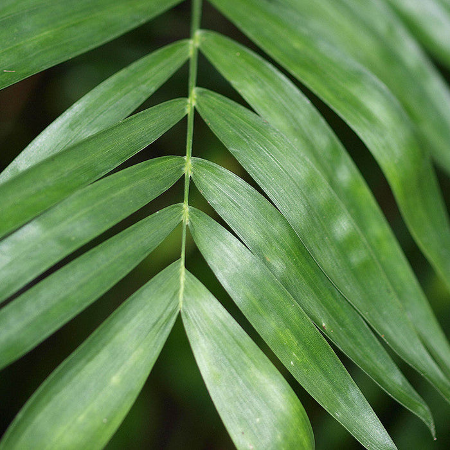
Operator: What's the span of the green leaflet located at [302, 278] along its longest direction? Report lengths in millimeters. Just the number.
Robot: 135
